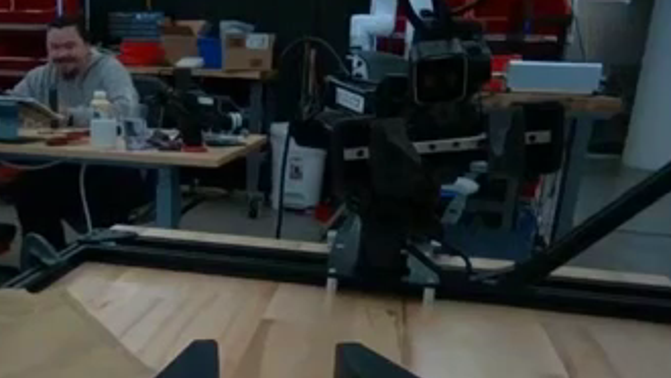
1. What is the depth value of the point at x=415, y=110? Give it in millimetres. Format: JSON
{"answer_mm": 623}
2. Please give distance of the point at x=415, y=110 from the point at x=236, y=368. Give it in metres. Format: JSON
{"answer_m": 0.280}
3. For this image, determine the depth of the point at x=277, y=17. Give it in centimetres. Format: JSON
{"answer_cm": 469.6}
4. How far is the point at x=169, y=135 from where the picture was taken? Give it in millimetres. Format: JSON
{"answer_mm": 2448}
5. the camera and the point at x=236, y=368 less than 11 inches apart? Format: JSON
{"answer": false}
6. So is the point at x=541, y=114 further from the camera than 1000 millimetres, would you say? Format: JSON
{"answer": false}
